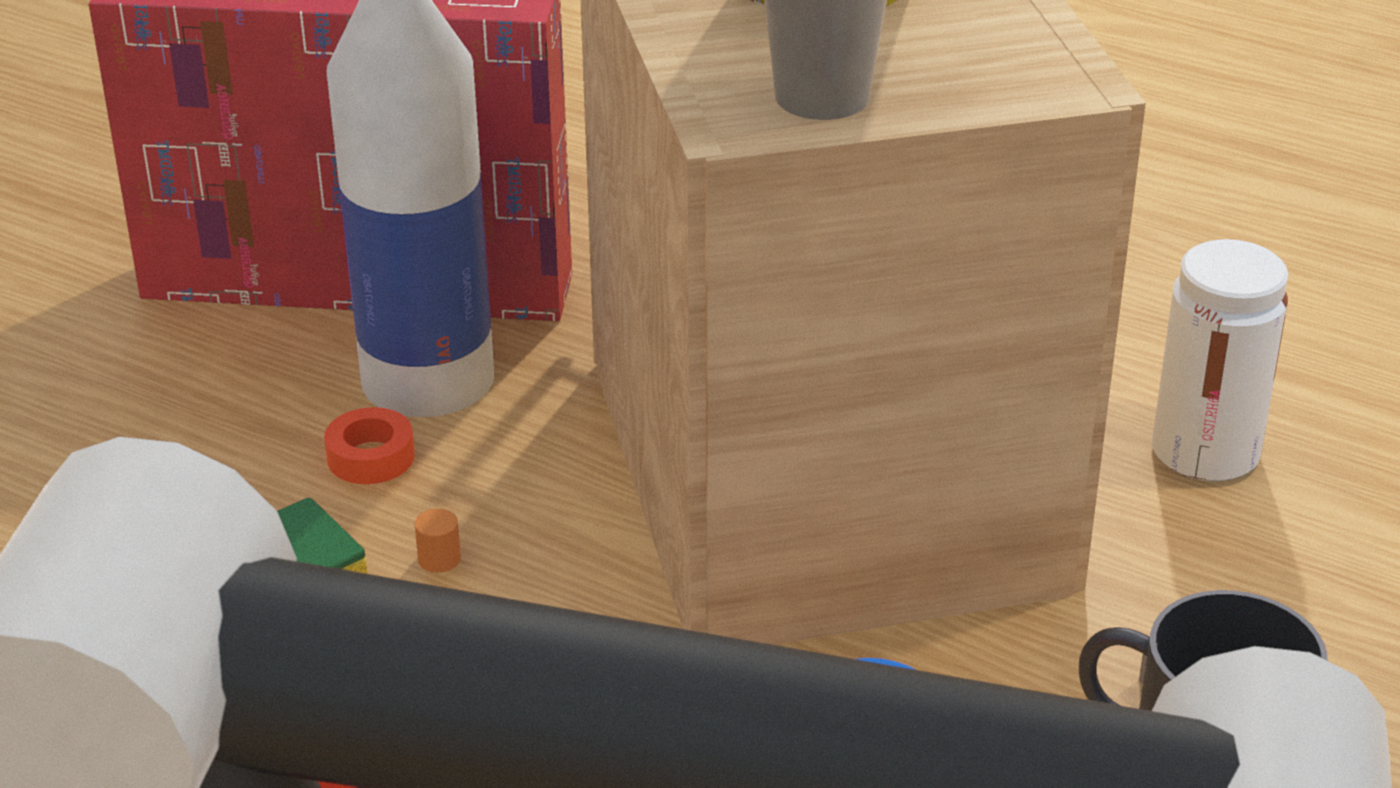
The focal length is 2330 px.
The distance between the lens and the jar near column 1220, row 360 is 1.4 meters.
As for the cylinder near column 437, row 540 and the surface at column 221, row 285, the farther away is the surface at column 221, row 285.
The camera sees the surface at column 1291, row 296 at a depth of 1.6 meters.
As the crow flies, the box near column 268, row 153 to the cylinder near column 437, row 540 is 0.3 meters.
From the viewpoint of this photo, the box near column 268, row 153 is 1.5 meters away.
